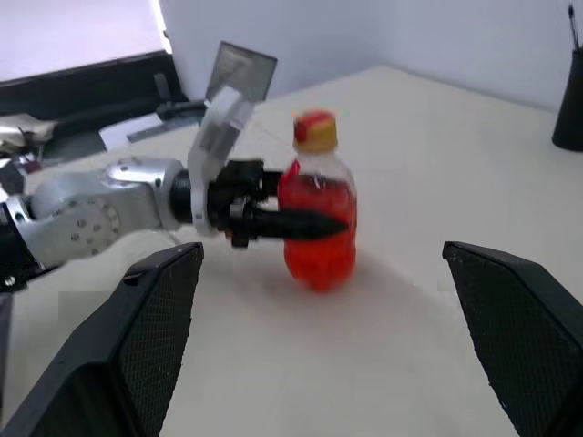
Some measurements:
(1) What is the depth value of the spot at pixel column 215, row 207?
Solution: It's 0.267 m away.
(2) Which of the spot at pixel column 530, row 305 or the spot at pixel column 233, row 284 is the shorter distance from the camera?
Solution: The spot at pixel column 530, row 305 is nearer.
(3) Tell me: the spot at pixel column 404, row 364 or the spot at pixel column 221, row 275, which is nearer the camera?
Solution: That's the spot at pixel column 404, row 364.
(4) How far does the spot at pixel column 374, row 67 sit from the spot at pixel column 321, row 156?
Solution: Roughly 0.689 m.
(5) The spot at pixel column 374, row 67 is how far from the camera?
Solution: I'd say 0.850 m.
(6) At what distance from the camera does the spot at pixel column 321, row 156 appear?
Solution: The spot at pixel column 321, row 156 sits about 0.265 m away.
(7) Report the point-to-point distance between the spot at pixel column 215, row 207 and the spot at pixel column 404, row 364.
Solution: It comes to 0.186 m.
